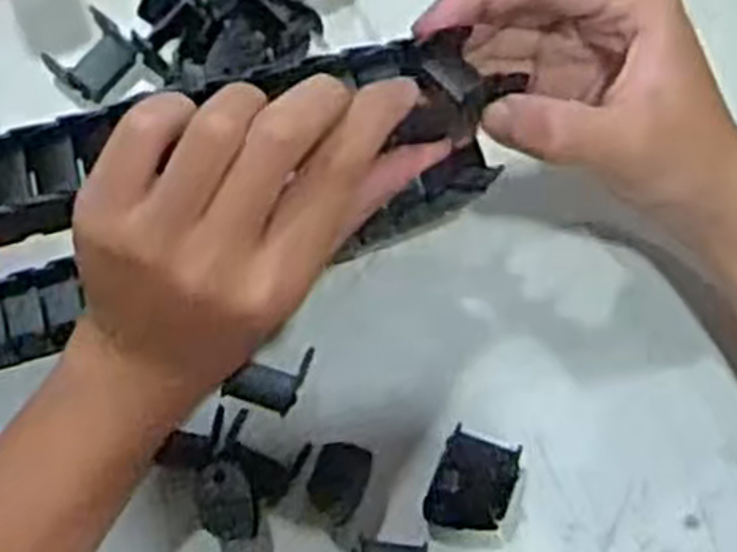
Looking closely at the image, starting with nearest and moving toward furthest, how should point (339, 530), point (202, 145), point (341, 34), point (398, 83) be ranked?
point (202, 145)
point (398, 83)
point (339, 530)
point (341, 34)

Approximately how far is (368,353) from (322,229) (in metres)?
0.136

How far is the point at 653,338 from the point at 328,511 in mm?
149

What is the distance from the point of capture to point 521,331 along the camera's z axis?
0.469m

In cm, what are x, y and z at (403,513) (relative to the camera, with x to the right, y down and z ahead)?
(1.4, 9.3, 45.1)

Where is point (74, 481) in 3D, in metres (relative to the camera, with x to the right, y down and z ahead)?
(-0.102, 0.071, 0.399)

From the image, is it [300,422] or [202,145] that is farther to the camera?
[300,422]

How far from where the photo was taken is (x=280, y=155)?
0.329 metres

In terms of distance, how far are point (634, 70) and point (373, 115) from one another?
9.9 cm

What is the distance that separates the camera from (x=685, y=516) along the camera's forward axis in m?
0.455

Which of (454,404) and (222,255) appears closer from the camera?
(222,255)

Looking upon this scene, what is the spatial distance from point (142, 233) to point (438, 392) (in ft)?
0.553

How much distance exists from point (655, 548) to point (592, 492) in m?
0.032

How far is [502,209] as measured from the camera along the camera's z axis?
1.593 feet

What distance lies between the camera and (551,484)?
457 millimetres

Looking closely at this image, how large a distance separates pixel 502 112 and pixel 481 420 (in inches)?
5.61

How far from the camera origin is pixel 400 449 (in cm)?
46.0

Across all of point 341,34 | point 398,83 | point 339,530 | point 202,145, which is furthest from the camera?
point 341,34

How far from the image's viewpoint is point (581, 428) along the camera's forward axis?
461 mm

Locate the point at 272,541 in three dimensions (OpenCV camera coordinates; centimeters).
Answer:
(-3.7, 10.3, 44.8)

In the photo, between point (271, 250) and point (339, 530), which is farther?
point (339, 530)

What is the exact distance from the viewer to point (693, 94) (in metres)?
0.393

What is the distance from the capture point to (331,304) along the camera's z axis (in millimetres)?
475
